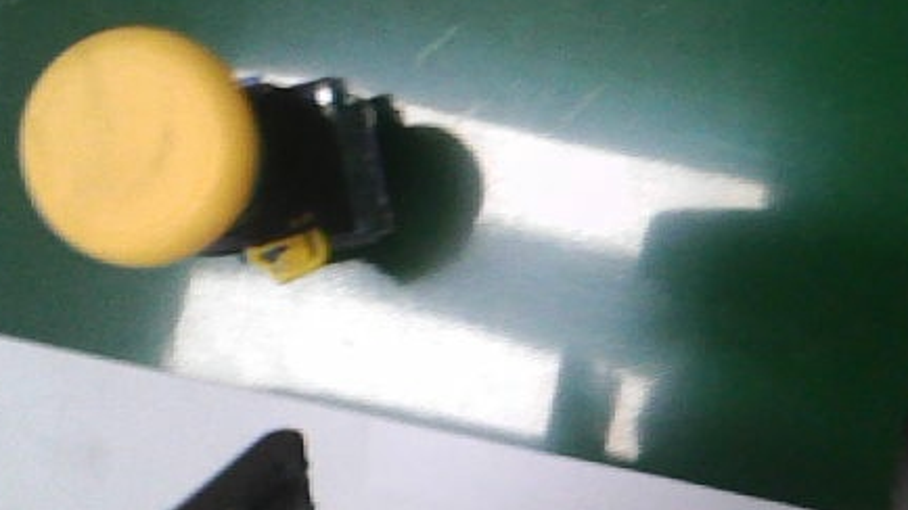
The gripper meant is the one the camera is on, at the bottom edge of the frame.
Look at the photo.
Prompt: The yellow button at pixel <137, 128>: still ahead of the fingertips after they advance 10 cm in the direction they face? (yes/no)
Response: No.

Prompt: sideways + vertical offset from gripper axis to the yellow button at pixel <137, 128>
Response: 71 mm left, then 30 mm up.

